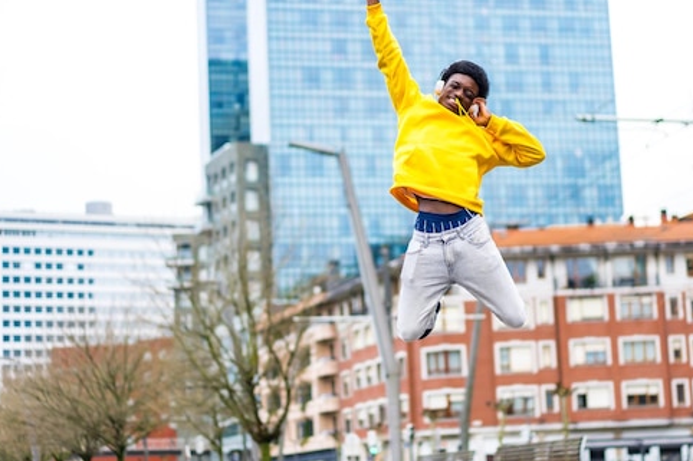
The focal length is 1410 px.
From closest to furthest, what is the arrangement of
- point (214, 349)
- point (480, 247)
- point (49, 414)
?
point (480, 247)
point (214, 349)
point (49, 414)

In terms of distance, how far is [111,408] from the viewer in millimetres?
57532

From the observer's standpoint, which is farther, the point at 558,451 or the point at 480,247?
the point at 558,451

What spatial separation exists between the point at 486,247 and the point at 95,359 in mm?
56418

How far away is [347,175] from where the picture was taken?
97.2 ft

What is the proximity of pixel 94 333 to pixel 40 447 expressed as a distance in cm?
827

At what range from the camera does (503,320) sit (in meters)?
8.52

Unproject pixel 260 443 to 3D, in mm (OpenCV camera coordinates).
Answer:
(-2788, 6935, 45747)

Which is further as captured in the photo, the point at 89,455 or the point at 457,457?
the point at 89,455

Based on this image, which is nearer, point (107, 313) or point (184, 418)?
point (184, 418)

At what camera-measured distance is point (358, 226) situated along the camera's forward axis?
29705 millimetres

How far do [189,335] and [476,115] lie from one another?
40.3 metres

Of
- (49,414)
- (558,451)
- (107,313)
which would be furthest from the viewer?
(107,313)

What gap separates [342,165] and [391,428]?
573cm

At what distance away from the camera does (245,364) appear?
153ft

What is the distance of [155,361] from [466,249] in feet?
178

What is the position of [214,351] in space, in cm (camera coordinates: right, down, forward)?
(-434, 398, 4634)

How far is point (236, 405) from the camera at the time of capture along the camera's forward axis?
45198mm

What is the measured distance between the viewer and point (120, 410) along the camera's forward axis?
57593mm

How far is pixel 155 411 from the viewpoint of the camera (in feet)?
194

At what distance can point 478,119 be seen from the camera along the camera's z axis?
822 centimetres

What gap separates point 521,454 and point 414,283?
15.5 meters

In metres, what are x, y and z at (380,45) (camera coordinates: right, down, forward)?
(0.21, -1.13, 8.59)
